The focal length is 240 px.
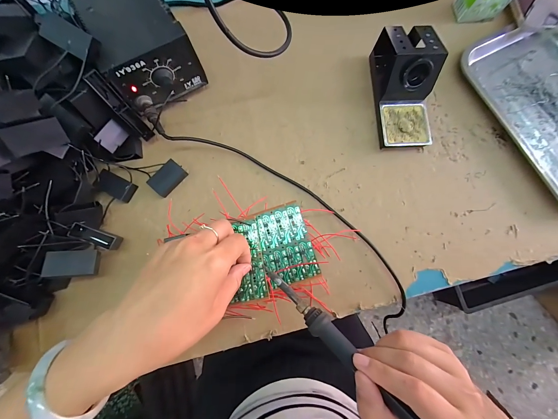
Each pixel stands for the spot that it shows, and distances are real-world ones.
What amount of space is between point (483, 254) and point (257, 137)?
0.369 meters

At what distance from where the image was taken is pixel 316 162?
0.355 m

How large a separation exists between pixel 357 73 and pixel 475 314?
1.183 m

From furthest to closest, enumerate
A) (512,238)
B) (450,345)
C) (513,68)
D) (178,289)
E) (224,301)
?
1. (450,345)
2. (513,68)
3. (512,238)
4. (224,301)
5. (178,289)

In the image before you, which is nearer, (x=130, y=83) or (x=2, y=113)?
(x=2, y=113)

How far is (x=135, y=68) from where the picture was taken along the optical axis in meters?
0.291

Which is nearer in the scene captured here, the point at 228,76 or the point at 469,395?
the point at 469,395

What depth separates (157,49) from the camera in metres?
0.286

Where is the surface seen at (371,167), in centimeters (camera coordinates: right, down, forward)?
(13.9, -6.4, 35.7)

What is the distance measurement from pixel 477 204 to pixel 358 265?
7.76 inches

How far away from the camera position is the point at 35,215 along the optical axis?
27.5 centimetres

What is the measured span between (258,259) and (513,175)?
396mm

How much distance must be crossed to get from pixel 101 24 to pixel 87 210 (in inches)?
9.14

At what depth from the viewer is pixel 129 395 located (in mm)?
647

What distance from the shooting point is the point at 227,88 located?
1.214 ft

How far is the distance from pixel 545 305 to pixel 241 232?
1.700m

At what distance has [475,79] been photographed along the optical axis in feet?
1.241

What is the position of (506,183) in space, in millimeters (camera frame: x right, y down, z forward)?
(336, -38, 348)

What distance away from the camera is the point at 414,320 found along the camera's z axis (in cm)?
101.9

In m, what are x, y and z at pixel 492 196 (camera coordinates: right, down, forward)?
(0.312, -0.020, 0.344)

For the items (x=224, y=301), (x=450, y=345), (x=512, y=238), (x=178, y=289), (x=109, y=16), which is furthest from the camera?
(x=450, y=345)

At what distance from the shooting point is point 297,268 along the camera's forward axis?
0.278 meters

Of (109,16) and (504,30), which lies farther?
(504,30)
